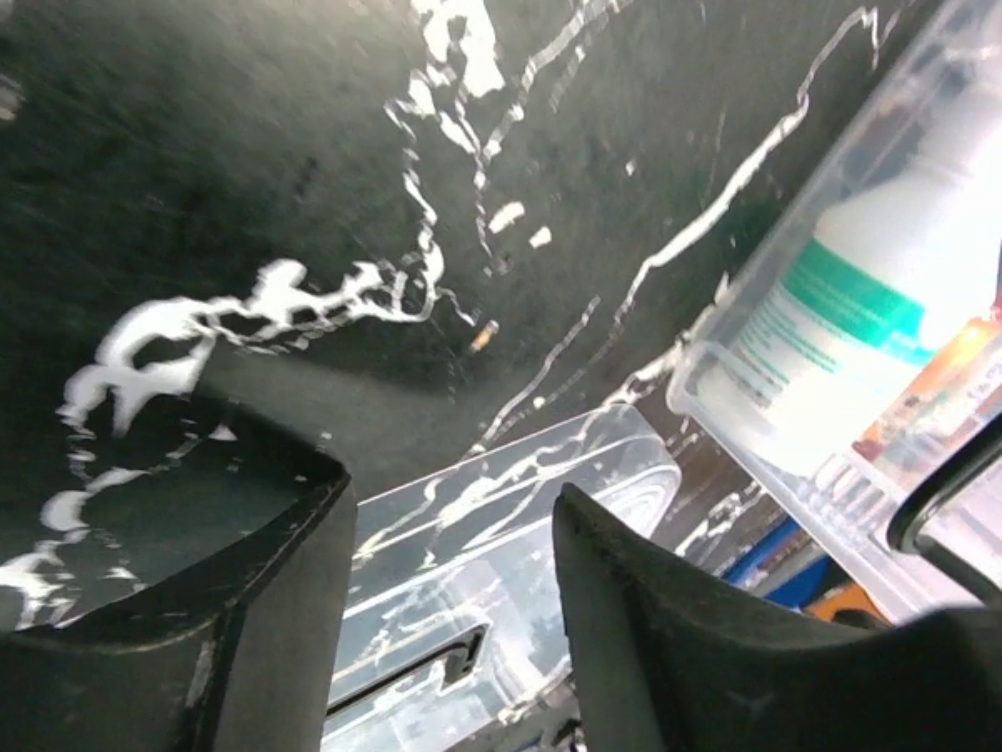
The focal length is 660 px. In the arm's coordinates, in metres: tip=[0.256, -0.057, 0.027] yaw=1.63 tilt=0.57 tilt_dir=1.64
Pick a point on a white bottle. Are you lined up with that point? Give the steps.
White bottle: pixel (867, 317)
Going straight down, the gripper lands at: (420, 450)
Gap right in the image: about 0.106 m
Gap up in the image: about 0.019 m
Image right, in the arm's axes = (cos(yaw), sin(yaw)) = (cos(1.63), sin(1.63)) = (-0.059, 0.998)
Image up, in the arm's axes = (-sin(yaw), cos(yaw)) = (-0.998, -0.059)
Move = gap right * image right + gap up * image up = 0.106 * (-0.059, 0.998) + 0.019 * (-0.998, -0.059) = (-0.025, 0.105) m
Target = tip + move = (0.256, -0.057) + (-0.025, 0.105) = (0.231, 0.048) m
Distance to move = sqrt((-0.025)^2 + 0.105^2) = 0.108 m
Lined up (within 0.02 m)? 0.108 >= 0.02, so no
